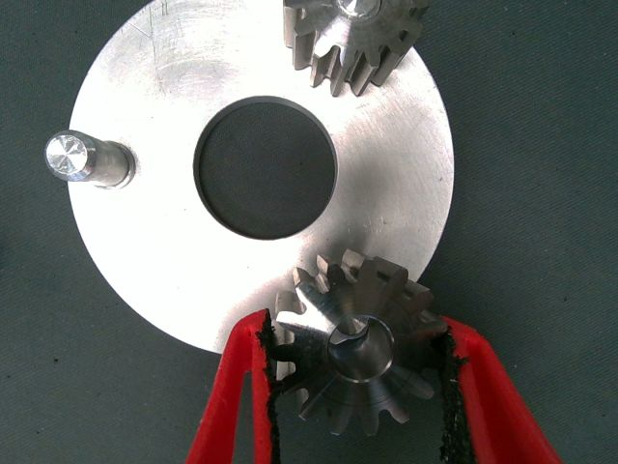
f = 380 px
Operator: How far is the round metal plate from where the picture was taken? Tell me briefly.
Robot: About 5.0 inches from the camera.
